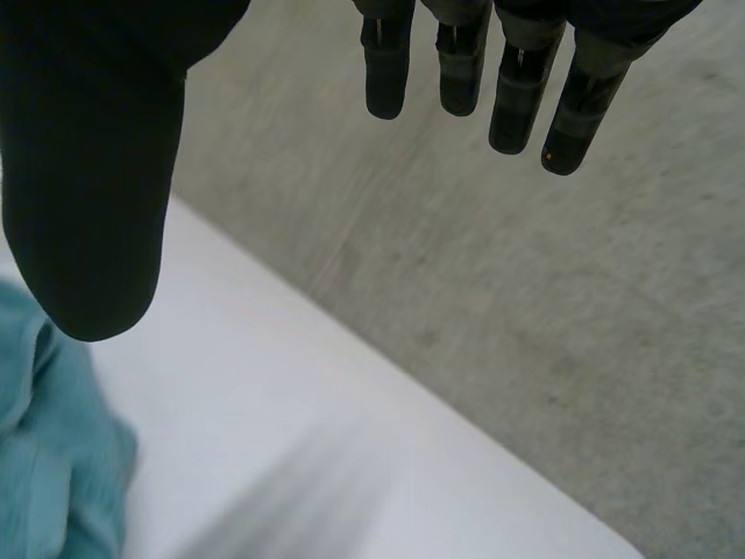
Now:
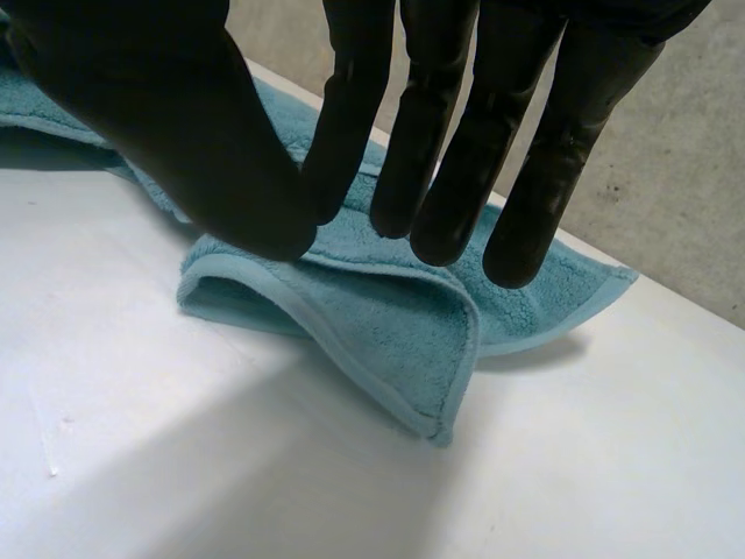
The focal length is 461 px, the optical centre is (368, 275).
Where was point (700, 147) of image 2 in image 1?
[487, 313]
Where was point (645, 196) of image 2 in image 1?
[451, 343]
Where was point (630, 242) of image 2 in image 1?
[440, 378]
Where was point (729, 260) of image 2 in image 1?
[506, 400]
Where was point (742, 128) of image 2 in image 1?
[513, 305]
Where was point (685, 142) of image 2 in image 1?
[478, 307]
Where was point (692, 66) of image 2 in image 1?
[482, 253]
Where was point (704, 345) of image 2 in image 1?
[476, 476]
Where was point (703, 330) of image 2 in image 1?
[480, 461]
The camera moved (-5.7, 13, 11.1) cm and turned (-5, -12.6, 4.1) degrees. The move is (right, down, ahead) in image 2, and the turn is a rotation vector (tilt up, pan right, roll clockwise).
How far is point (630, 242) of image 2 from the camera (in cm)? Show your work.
Same point in image 1: (440, 378)
Lens distortion: small
Corrected for the turn = (440, 378) rotated by (5, 12.6, -4.1) degrees = (554, 332)
Disparity in y = 332 - 242 = 90 px
Pixels from centre = 332 - 275 = 57 px
Depth = (focal length · move down - pixels from centre · move ahead) / disparity = (461 · 13 - 57 · 11.1) / 90 = (5993 - 632.7) / 90 = 5360.3 / 90 = 59.6 cm
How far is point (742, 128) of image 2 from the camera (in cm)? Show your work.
Same point in image 1: (513, 305)
Lens distortion: small
Corrected for the turn = (513, 305) rotated by (5, 12.6, -4.1) degrees = (635, 250)
Disparity in y = 250 - 128 = 122 px
Pixels from centre = 250 - 275 = -25 px
Depth = (focal length · move down - pixels from centre · move ahead) / disparity = (461 · 13 - (-25) · 11.1) / 122 = (5993 - (-277.5)) / 122 = 6270.5 / 122 = 51.4 cm
